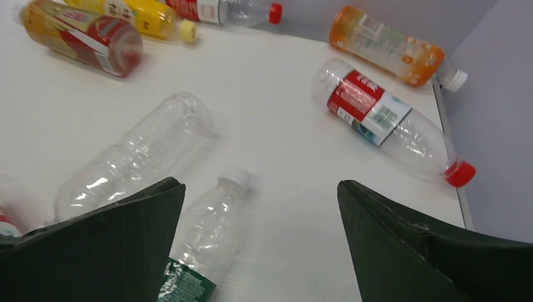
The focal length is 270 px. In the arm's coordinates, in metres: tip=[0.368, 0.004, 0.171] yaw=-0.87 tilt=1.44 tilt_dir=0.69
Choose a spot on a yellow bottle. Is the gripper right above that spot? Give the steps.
Yellow bottle: at (150, 15)
Going straight down, the gripper lands at: (247, 250)
Gap right in the image ~ -0.162 m
Gap up in the image ~ 0.325 m
Image right, in the arm's axes = (cos(yaw), sin(yaw)) = (cos(-0.87), sin(-0.87)) = (0.645, -0.764)
Image up, in the arm's axes = (-sin(yaw), cos(yaw)) = (0.764, 0.645)
Move = gap right * image right + gap up * image up = -0.162 * (0.645, -0.764) + 0.325 * (0.764, 0.645) = (0.144, 0.333) m
New position = tip + move = (0.368, 0.004) + (0.144, 0.333) = (0.512, 0.337) m
Length of the move = sqrt(0.144**2 + 0.333**2) = 0.363 m
Lined up (within 0.02 m)? 0.363 >= 0.02, so no
